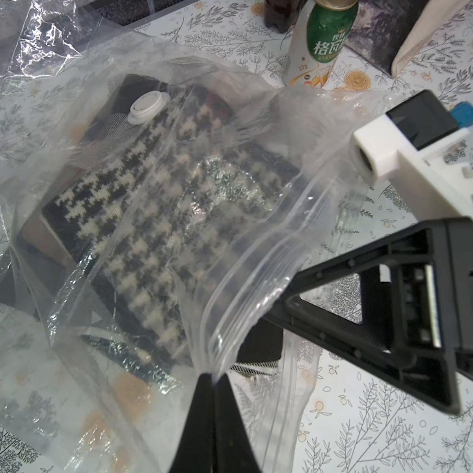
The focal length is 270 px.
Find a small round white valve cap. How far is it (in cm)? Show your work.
Position in the image: (148, 105)
Opposite edges: (128, 121), (164, 92)
Span in the image = sqrt((164 - 128)^2 + (121 - 92)^2) = 46 px
True span ≈ 5.0 cm
Depth = focal length * true span / span in the image = 270 * 5.0 / 46 = 29.3 cm
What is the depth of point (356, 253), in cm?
13.6
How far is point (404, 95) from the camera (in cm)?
40.4
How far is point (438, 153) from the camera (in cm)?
14.5
